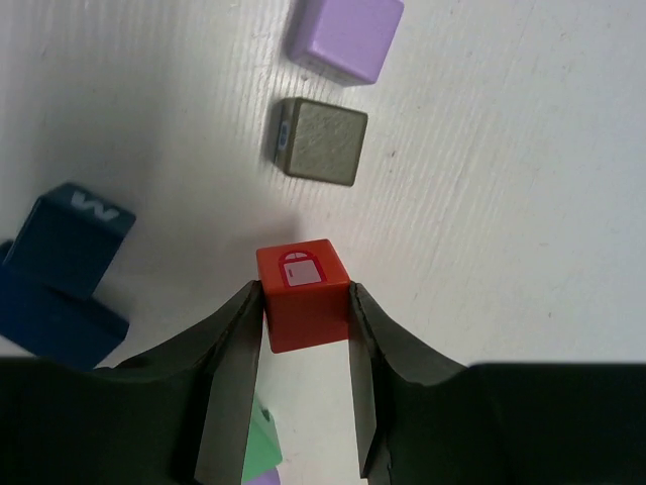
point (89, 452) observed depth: 1.7 inches
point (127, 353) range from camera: 7.4 inches
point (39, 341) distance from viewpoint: 6.3 inches
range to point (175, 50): 5.9 inches
